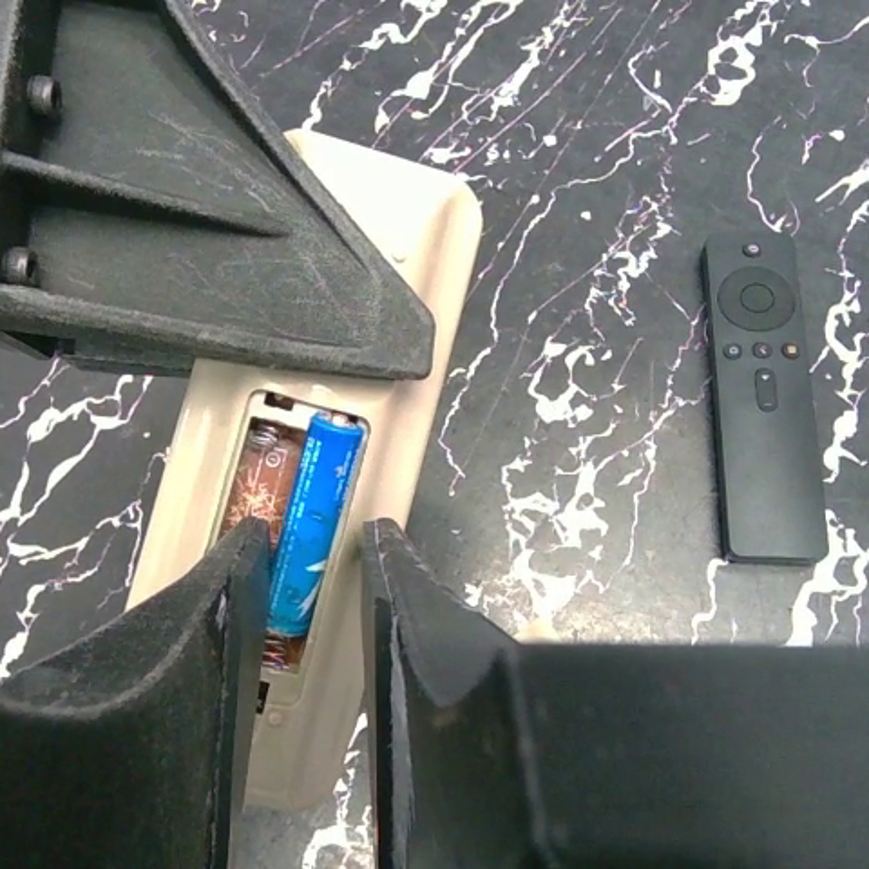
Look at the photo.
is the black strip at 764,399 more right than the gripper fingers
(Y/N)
Y.

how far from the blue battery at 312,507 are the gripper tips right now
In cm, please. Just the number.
0.7

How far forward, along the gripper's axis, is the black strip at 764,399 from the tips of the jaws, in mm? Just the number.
142

